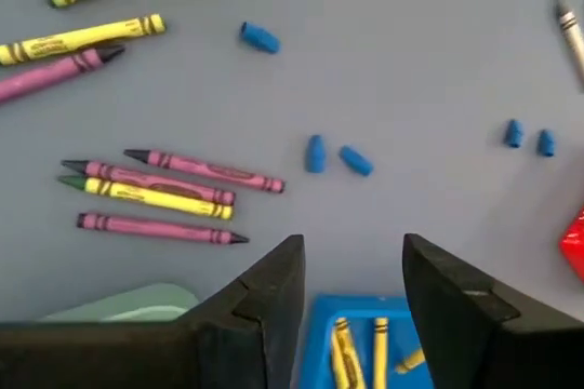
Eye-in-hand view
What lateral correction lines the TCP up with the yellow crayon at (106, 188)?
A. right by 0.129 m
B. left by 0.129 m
B
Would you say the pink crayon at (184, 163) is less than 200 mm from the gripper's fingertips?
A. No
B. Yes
B
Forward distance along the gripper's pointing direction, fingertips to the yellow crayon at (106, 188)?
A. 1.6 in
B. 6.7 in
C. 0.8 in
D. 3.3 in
D
